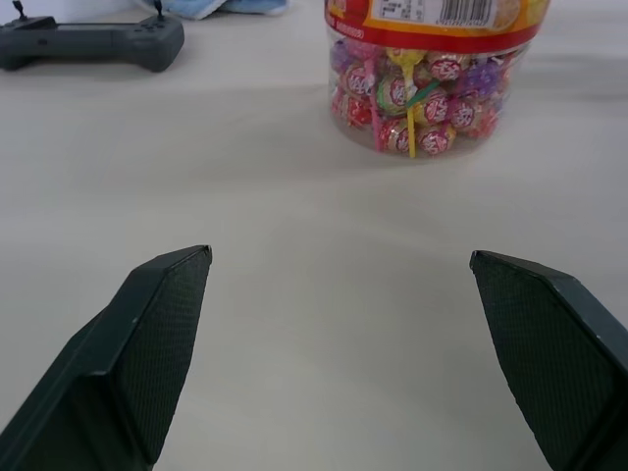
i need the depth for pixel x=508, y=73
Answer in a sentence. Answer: It's about 250 mm away.
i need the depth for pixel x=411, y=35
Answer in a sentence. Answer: It's about 223 mm away.
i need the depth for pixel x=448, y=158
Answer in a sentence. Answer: It's about 294 mm away.
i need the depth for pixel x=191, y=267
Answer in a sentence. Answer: It's about 88 mm away.
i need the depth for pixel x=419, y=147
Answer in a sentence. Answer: It's about 277 mm away.
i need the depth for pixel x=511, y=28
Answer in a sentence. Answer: It's about 220 mm away.
